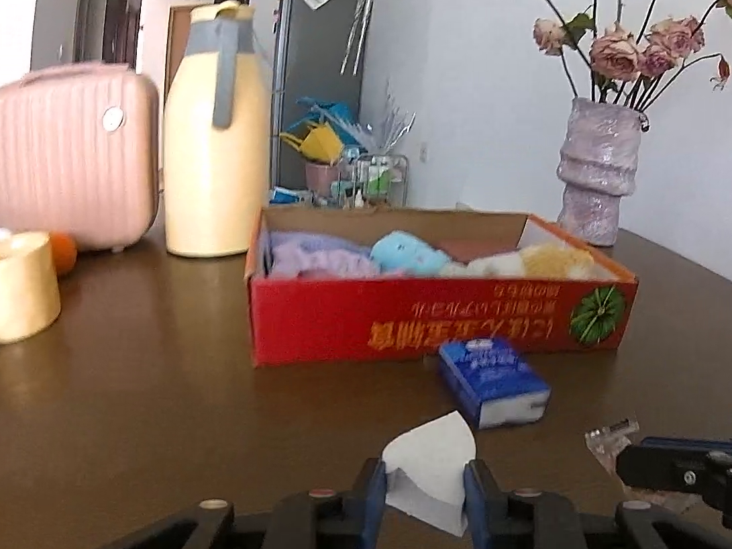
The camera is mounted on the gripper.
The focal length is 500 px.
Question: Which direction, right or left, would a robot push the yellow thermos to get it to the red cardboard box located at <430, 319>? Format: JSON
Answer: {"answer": "right"}

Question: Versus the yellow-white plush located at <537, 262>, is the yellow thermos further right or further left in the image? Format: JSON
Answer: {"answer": "left"}

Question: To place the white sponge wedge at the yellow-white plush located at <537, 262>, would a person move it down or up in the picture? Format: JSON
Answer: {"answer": "up"}

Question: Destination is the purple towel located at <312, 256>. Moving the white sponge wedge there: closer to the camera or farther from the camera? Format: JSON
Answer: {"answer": "farther"}

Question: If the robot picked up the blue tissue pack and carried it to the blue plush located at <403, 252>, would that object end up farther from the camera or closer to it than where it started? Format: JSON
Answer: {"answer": "farther"}

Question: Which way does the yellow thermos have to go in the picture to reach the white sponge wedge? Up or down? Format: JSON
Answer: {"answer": "down"}

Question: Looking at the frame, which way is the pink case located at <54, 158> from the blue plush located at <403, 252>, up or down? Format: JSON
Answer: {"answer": "up"}

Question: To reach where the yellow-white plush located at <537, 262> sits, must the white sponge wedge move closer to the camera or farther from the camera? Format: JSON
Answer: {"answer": "farther"}

